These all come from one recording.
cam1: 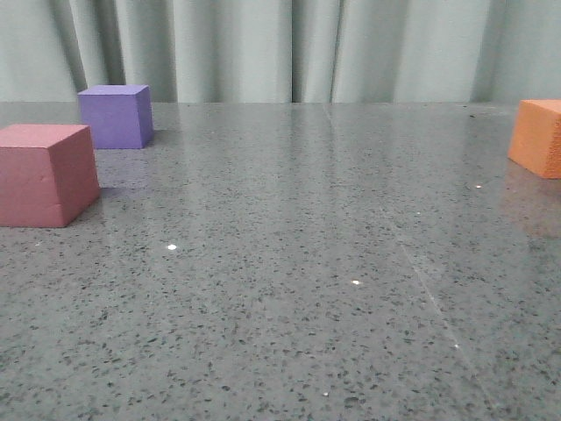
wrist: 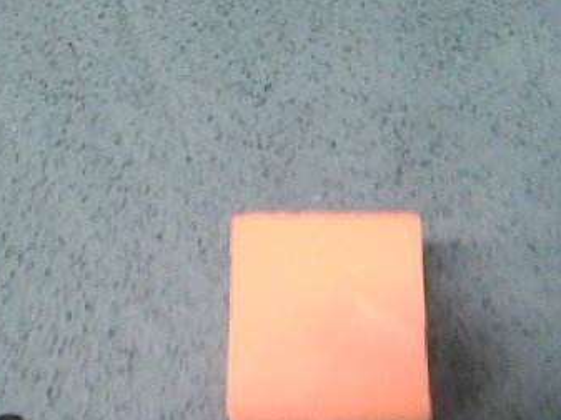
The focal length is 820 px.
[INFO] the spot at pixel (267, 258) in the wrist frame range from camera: 9.8 in
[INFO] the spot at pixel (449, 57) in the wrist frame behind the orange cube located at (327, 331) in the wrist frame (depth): 4.8 in
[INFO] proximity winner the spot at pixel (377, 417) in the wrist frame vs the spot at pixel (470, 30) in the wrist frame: The spot at pixel (377, 417) in the wrist frame
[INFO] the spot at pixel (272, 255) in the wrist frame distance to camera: 9.8 in
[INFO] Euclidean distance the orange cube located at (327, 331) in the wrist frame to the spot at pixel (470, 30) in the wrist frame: 7.3 in
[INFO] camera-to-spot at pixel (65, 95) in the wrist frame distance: 14.0 in
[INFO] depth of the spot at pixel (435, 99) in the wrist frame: 13.8 in
